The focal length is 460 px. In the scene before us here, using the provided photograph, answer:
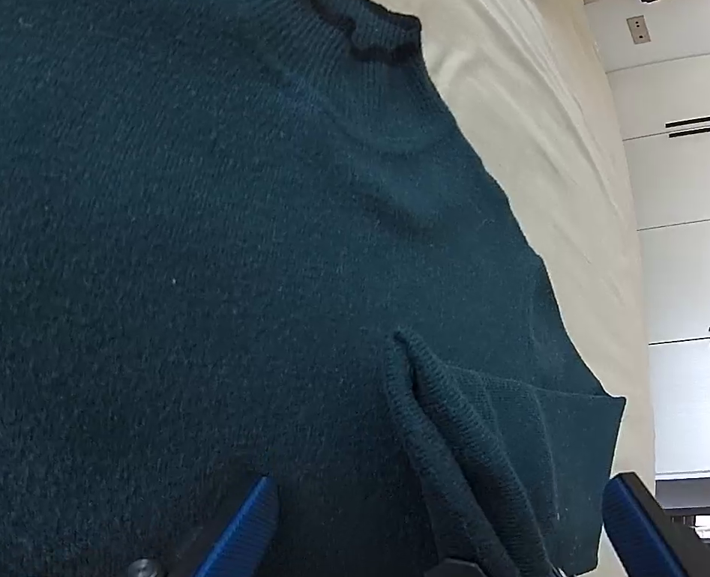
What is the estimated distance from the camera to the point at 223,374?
11.2 cm

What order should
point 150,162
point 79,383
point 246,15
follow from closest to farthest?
point 79,383 → point 150,162 → point 246,15

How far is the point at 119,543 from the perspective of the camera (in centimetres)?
8.0

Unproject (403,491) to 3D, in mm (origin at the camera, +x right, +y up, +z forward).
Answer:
(16, -75, 157)

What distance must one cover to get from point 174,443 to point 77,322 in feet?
0.117

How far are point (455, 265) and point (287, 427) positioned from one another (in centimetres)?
12.2

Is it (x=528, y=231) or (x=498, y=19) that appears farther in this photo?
(x=498, y=19)

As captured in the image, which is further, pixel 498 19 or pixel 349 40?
pixel 498 19

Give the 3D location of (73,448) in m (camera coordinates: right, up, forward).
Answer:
(-0.060, -0.030, 0.079)

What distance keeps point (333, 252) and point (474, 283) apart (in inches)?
3.84

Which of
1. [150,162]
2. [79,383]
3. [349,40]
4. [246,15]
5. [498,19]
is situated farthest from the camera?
[498,19]

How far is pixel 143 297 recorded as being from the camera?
9.9 cm

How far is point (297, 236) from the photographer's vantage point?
0.141 m

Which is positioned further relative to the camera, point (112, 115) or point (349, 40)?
point (349, 40)

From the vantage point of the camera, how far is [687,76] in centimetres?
161.8

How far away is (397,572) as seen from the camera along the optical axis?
145 mm

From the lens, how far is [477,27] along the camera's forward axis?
0.326 metres

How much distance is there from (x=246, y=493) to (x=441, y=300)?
0.127 meters

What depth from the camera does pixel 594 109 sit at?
2.460 feet

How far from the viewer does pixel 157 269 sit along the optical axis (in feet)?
0.337

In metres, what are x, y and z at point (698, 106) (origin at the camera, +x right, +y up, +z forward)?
(1.492, 0.907, 1.548)
